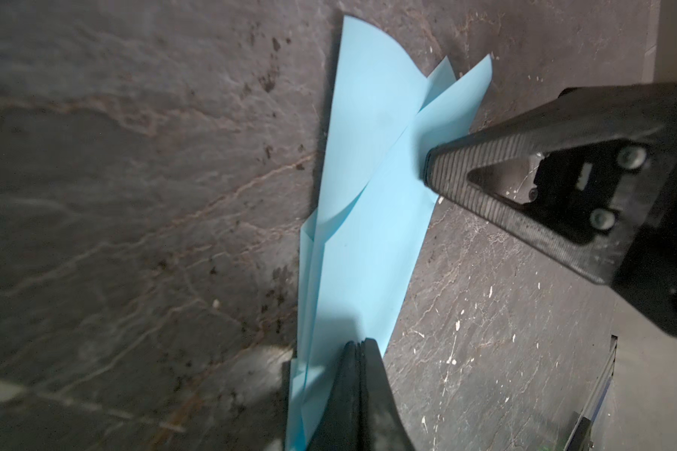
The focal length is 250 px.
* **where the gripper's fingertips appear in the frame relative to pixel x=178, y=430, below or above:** Above
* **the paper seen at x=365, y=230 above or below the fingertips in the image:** Above
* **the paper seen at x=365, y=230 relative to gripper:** Right 0.3 cm, up 4.1 cm, forward 1.9 cm
